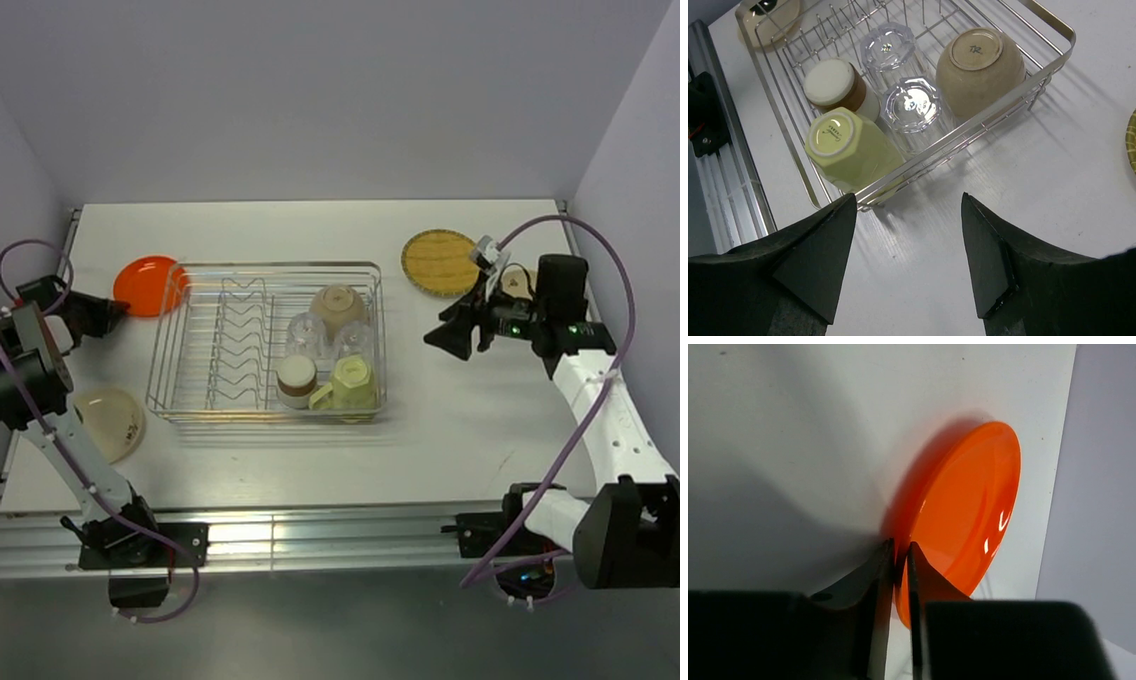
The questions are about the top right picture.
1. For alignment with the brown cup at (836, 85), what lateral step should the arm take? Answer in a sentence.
Relative to the jaws, the side-to-side position of the brown cup at (836, 85) is 9.0 cm to the left.
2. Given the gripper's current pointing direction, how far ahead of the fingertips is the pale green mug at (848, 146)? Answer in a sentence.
The fingertips would come level with the pale green mug at (848, 146) after a forward move of 9.4 cm.
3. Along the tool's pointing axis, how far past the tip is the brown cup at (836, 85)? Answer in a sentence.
In the pointing direction, the distance still to close between the jaws and the brown cup at (836, 85) is 19.2 cm.
